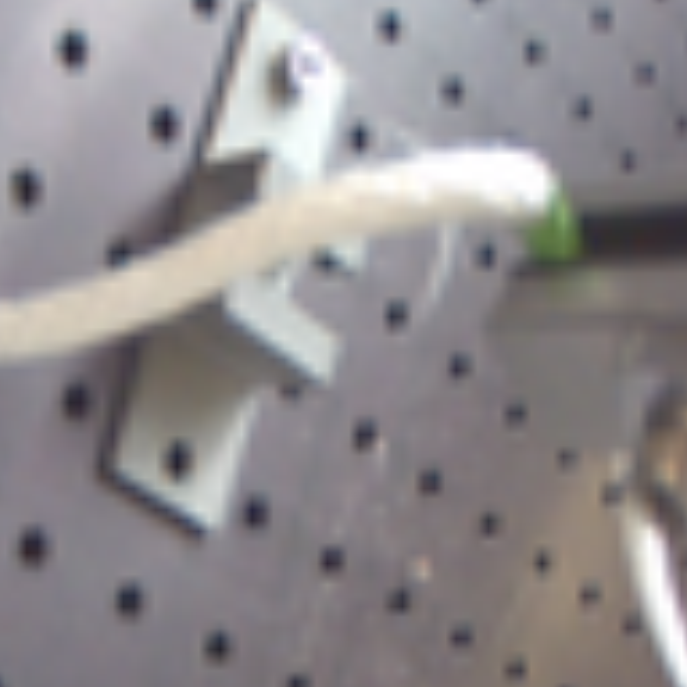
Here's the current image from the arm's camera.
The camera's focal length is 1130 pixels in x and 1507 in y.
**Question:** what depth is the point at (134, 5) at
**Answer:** Around 24 centimetres.

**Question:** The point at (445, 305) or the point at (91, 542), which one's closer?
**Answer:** The point at (91, 542).

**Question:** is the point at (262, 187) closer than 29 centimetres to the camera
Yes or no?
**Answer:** Yes.

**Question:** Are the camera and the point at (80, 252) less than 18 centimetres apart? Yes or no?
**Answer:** No.

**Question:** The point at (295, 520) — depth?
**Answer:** Around 26 centimetres.

